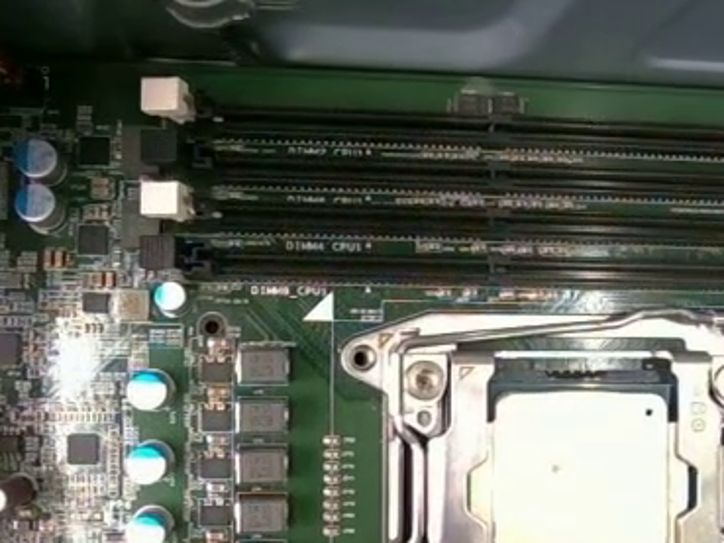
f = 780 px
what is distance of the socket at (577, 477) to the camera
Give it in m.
0.164 m
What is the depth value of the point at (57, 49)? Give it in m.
0.170 m
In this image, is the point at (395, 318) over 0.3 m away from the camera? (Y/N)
N
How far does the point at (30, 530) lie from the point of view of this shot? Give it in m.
0.157 m
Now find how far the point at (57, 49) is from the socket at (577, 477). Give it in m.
0.144 m
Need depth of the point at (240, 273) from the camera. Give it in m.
0.168 m
